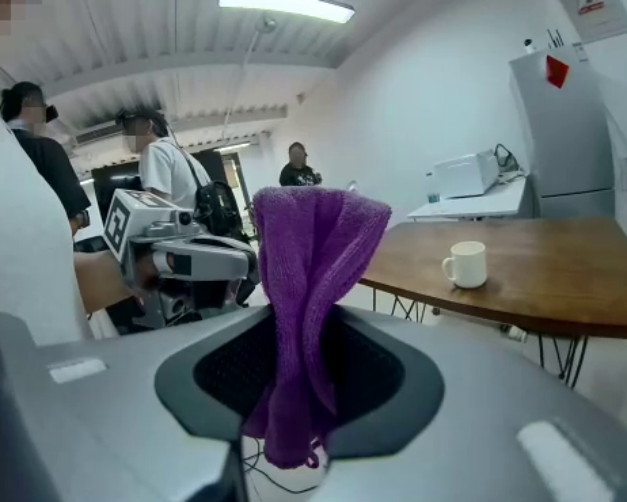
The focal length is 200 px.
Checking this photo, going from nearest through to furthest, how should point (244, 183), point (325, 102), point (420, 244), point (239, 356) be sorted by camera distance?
point (239, 356) → point (420, 244) → point (325, 102) → point (244, 183)

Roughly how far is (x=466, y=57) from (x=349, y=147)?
1851 millimetres

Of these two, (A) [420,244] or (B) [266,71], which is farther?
(B) [266,71]

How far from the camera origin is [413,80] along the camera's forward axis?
62.55 inches

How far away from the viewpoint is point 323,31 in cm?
157.4

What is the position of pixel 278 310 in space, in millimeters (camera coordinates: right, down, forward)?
(-18, 31, 108)

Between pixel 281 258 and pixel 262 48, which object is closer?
pixel 281 258

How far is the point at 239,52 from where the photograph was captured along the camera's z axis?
1565mm

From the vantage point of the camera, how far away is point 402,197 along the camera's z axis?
2.34 m

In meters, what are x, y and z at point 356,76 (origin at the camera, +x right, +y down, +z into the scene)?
(0.597, -2.271, 2.073)

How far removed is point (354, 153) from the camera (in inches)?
104.66

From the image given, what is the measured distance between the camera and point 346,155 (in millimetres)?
2789

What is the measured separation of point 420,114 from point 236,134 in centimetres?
380.3

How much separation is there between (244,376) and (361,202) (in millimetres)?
100

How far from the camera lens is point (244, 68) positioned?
70.36 inches

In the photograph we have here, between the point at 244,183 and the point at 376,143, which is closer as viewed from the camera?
the point at 376,143

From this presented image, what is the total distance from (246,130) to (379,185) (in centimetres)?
323.3

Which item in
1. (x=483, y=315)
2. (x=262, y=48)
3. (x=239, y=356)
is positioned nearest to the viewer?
(x=239, y=356)

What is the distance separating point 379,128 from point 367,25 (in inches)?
53.14

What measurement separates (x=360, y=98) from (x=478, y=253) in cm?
268.2

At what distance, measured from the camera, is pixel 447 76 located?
1.32 meters

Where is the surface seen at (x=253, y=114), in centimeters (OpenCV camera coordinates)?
(-117.7, -259.0, 328.1)

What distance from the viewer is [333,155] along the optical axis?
9.867 ft
